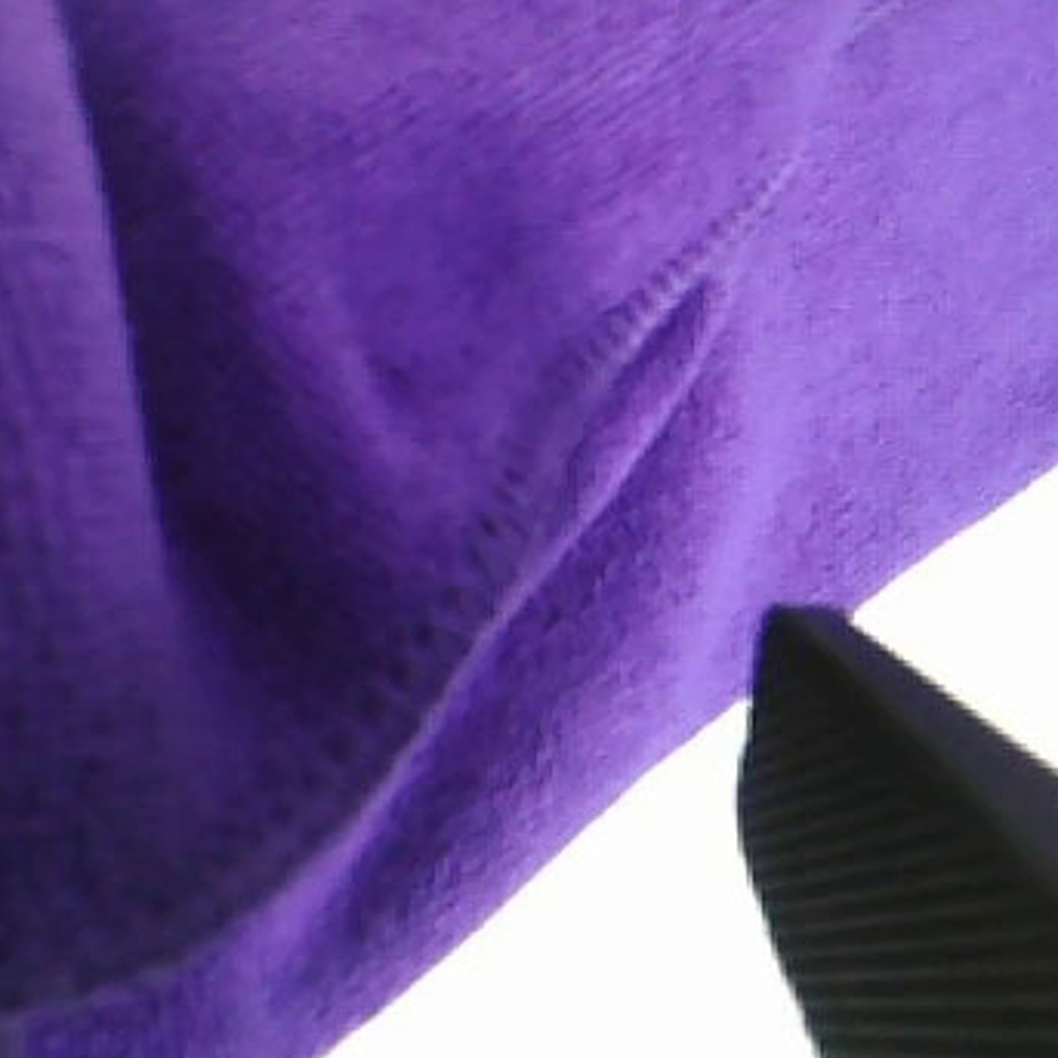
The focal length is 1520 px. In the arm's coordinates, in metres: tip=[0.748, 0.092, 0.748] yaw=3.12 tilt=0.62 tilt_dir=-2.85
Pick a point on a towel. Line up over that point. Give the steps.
Towel: pixel (498, 205)
Spot straight below the gripper: (183, 643)
Gap right in the image ≈ 0.018 m
Gap up in the image ≈ 0.040 m
Image right, in the arm's axes = (cos(yaw), sin(yaw)) = (cos(3.12), sin(3.12)) = (-1.000, 0.022)
Image up, in the arm's axes = (-sin(yaw), cos(yaw)) = (-0.022, -1.000)
Move = gap right * image right + gap up * image up = 0.018 * (-1.000, 0.022) + 0.040 * (-0.022, -1.000) = (-0.019, -0.040) m
New position = tip + move = (0.748, 0.092) + (-0.019, -0.040) = (0.729, 0.052) m
Length of the move = sqrt((-0.019)^2 + (-0.040)^2) = 0.044 m
Lined up before the move (within 0.02 m)? 0.044 >= 0.02, so no
